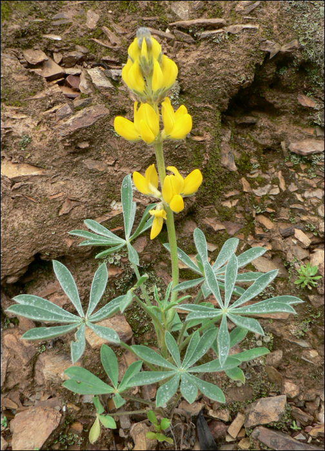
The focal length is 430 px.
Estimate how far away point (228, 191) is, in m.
0.45
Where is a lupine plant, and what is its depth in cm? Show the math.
Pixel: (162, 312)
Endpoints: (146, 28), (162, 428)
Size in pixels = √((162 - 146)² + (428 - 28)²) = 400 px
Actual size ≈ 27.4 cm
Distance = focal length · actual size / size in pixels = 430 · 27.4 / 400 = 29.5 cm
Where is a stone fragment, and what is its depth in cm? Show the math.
Pixel: (33, 427)
Endpoints: (11, 444), (57, 410)
Size in pixels = √((57 - 11)² + (444 - 410)²) = 57 px
Actual size ≈ 4.5 cm
Distance = focal length · actual size / size in pixels = 430 · 4.5 / 57 = 33.9 cm
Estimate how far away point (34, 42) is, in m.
0.41
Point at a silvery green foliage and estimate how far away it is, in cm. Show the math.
Pixel: (66, 317)
Endpoints: (6, 310), (118, 308)
Size in pixels = √((118 - 6)² + (310 - 308)²) = 112 px
Actual size ≈ 7.6 cm
Distance = focal length · actual size / size in pixels = 430 · 7.6 / 112 = 29.2 cm
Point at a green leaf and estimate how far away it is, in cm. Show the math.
Pixel: (44, 306)
Endpoints: (15, 296), (79, 318)
Size in pixels = √((79 - 15)² + (318 - 296)²) = 68 px
Actual size ≈ 4.7 cm
Distance = focal length · actual size / size in pixels = 430 · 4.7 / 68 = 29.7 cm
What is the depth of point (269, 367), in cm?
38.6
